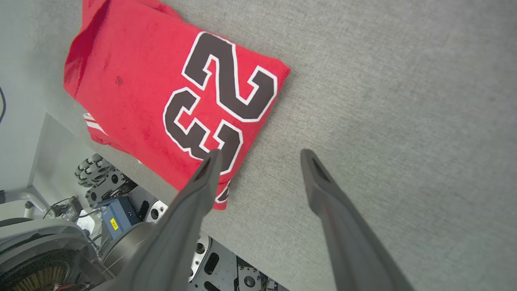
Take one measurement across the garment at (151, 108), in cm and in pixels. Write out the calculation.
Actual size ≈ 13.5 cm
Opposite edges: (130, 153), (192, 25)
Size in the image = √((192 − 130)² + (153 − 25)²) = 142 px
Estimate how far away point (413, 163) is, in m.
0.15
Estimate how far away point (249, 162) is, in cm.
18.7
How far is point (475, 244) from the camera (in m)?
0.14
